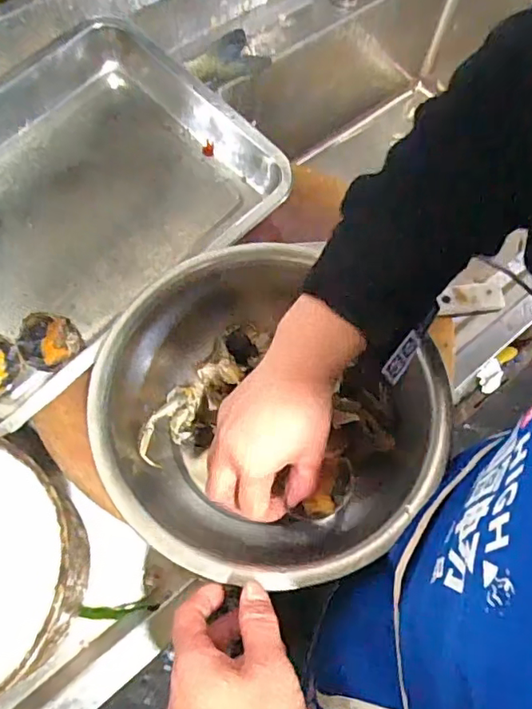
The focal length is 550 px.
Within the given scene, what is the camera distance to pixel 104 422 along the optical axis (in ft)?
1.362

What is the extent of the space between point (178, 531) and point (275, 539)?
0.086 meters

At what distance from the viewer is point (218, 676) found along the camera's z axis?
10.97 inches

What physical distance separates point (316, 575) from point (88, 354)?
0.861ft

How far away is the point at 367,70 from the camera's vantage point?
102.2cm

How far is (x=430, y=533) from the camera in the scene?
0.344m

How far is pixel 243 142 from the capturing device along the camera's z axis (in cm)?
55.6

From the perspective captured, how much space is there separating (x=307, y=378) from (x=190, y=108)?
1.200 feet

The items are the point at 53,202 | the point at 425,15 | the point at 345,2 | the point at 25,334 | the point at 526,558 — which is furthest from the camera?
the point at 425,15

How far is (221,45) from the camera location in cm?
71.2

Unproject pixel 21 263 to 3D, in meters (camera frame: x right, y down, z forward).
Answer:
(-0.241, -0.090, 0.543)

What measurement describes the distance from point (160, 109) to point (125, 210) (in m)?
0.127

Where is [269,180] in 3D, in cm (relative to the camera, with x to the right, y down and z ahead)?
(0.4, -17.4, 55.1)

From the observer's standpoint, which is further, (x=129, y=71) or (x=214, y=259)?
(x=129, y=71)

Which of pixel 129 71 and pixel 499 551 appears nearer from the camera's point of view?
pixel 499 551

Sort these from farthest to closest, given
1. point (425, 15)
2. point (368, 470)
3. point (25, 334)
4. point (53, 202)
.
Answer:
point (425, 15) > point (53, 202) > point (25, 334) > point (368, 470)

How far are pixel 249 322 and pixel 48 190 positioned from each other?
0.821 feet

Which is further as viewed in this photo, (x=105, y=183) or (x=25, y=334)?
(x=105, y=183)

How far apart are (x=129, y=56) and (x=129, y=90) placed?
3.5 cm

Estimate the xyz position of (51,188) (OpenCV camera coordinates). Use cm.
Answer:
(-22.1, -17.1, 56.7)

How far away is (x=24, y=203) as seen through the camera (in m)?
0.559

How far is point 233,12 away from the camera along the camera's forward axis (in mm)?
745

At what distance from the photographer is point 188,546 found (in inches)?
15.20
